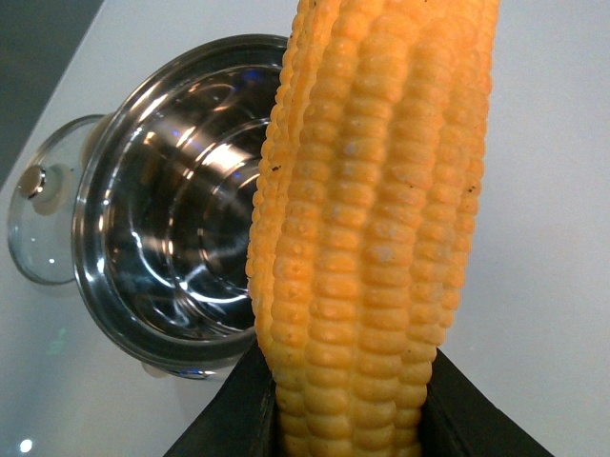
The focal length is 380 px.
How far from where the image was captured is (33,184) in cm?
44.7

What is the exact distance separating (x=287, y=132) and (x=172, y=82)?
28.4 centimetres

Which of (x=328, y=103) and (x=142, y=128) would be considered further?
(x=142, y=128)

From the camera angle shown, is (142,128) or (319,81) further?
(142,128)

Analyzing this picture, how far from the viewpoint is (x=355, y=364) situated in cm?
6.6

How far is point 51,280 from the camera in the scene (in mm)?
467

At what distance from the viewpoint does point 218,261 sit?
36.3 cm

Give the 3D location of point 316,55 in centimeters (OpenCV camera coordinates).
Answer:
(0.2, -3.4, 7.3)

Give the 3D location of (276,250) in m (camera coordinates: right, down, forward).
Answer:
(-0.005, 0.003, 0.072)

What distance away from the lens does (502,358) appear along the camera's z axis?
0.944 ft

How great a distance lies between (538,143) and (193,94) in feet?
0.980

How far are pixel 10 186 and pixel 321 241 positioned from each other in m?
0.671

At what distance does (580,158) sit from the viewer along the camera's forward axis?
0.306 m

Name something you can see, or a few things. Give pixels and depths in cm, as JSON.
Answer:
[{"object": "corn", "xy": [372, 239], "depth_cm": 6.7}]

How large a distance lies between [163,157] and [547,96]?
345 mm

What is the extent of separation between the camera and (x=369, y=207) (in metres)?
0.067

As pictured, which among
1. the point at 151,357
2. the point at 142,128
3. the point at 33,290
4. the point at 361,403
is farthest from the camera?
the point at 33,290

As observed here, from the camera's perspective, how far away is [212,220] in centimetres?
37.0
